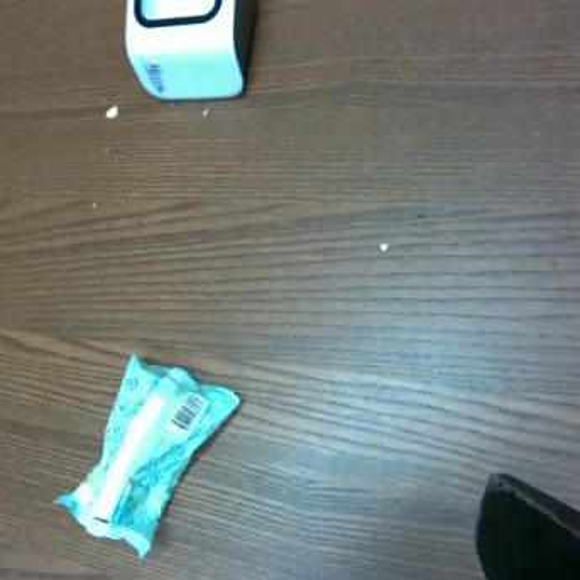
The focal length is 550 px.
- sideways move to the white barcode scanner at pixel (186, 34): 20 mm to the left.
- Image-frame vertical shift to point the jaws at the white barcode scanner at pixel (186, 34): Up.
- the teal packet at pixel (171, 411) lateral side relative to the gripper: Left.
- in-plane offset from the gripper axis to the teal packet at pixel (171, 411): 27 mm to the left / 147 mm down.
